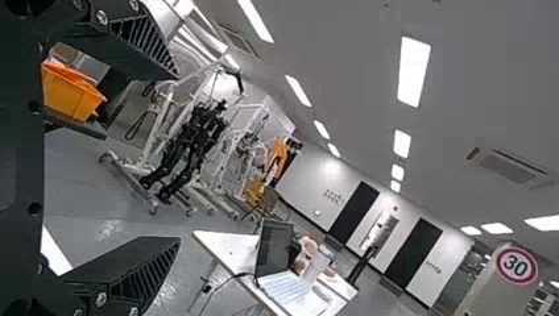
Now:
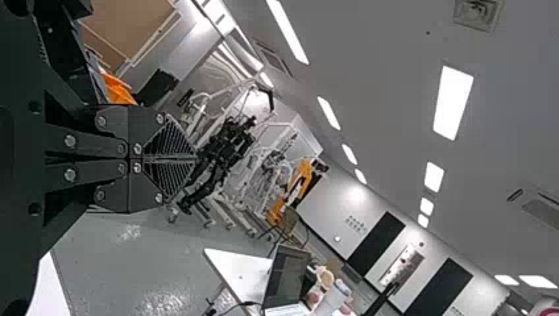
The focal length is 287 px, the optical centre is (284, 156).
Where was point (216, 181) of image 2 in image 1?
[193, 168]
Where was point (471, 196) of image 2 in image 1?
[436, 159]
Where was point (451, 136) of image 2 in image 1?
[414, 103]
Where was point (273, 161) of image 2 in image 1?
[248, 143]
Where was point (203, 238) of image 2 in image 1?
[187, 226]
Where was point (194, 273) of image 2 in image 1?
[182, 259]
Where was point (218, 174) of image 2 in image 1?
[193, 162]
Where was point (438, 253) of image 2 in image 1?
[411, 214]
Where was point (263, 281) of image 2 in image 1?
[252, 254]
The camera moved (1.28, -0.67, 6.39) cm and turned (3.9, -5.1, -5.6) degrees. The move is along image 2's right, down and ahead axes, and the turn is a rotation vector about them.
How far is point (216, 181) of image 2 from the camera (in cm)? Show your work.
In image 1: (193, 168)
Lens distortion: small
Without the rotation = (193, 168) rotated by (-3.9, 5.1, 5.6) degrees = (218, 180)
Parallax in x = 218 − 216 = 2 px, too small to triangulate
Estimated depth ≈ 345.0 cm
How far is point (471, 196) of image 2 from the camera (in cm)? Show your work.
In image 1: (436, 159)
Lens distortion: small
Without the rotation = (436, 159) rotated by (-3.9, 5.1, 5.6) degrees = (469, 196)
Parallax in x = 469 − 471 = -2 px, too small to triangulate
Estimated depth ≈ 441.7 cm
